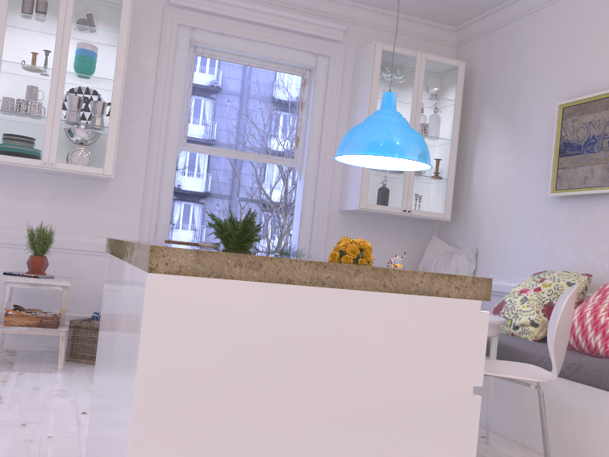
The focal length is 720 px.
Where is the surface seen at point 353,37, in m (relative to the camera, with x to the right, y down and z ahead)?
(0.41, -1.57, 5.89)

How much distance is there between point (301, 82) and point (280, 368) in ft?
16.0

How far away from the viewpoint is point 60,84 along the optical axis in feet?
15.8

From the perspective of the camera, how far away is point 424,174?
566 centimetres

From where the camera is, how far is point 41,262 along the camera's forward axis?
4.65 m

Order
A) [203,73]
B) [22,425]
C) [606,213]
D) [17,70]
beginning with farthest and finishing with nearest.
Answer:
[203,73]
[17,70]
[606,213]
[22,425]

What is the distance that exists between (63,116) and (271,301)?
3.98 meters

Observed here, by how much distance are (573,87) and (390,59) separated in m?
1.49

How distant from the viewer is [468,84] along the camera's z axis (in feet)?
19.5

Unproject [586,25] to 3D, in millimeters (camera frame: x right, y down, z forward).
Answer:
(1845, -1327, 4589)

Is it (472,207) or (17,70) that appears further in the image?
(472,207)

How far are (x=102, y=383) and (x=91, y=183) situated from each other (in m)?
3.67

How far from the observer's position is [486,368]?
3080 mm

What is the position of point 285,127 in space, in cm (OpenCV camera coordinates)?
(-15, -83, 586)

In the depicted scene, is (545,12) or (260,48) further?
(260,48)

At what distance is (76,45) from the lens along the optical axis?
15.9ft

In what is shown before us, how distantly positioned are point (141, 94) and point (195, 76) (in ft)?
1.60

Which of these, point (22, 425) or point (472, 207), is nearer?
point (22, 425)

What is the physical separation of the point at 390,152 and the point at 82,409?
201cm

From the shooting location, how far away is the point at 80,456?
109 inches

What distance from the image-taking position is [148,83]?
212 inches

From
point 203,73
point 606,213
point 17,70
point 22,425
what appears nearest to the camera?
point 22,425

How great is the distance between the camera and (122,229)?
531cm
